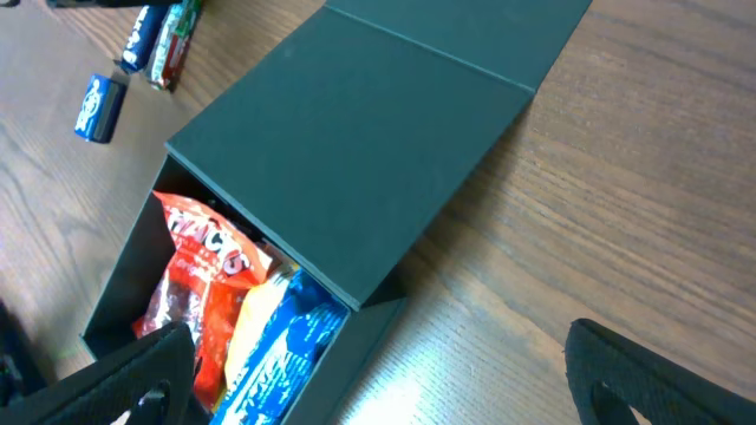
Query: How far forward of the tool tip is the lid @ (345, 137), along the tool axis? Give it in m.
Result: around 0.190 m
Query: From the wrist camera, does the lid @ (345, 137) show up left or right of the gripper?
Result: left
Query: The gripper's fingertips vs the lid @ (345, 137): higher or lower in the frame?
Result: lower
